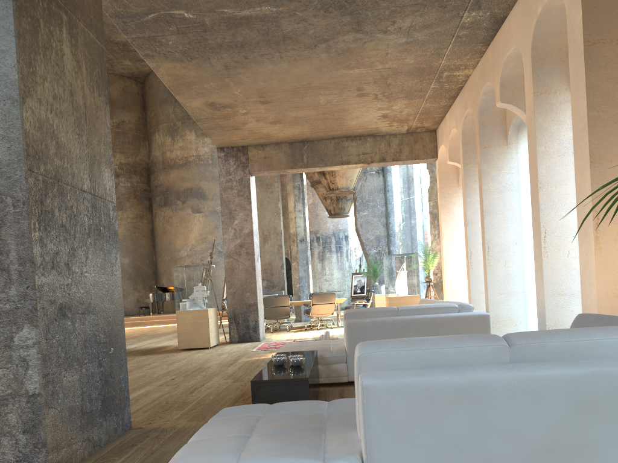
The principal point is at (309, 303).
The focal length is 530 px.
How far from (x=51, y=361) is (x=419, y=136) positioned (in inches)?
349

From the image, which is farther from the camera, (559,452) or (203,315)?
(203,315)

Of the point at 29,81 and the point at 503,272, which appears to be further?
the point at 503,272

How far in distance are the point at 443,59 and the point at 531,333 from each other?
616cm

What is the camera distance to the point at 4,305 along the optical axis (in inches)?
108

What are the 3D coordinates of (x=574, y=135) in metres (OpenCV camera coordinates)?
(2.26, -1.43, 4.50)

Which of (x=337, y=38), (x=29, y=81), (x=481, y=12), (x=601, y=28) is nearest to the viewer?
(x=29, y=81)

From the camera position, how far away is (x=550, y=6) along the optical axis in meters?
5.00

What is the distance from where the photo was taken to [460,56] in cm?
689

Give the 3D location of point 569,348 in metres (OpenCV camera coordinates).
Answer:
(0.88, 0.15, 1.79)

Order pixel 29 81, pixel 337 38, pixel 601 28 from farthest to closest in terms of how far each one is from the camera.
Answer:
pixel 337 38 > pixel 601 28 > pixel 29 81

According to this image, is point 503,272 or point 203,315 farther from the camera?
point 203,315

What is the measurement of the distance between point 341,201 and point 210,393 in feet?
49.3

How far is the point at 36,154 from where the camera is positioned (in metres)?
2.83

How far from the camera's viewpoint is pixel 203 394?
505cm

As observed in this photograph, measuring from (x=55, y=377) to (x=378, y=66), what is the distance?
594 centimetres

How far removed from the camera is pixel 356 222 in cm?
1674

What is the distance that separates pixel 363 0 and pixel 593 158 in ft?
9.30

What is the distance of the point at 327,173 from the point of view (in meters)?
14.6

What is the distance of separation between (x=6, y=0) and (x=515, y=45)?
500 cm

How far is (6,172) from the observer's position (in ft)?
8.97

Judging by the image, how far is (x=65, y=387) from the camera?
2979mm

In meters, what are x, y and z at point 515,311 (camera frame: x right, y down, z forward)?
(2.87, 0.12, 7.37)
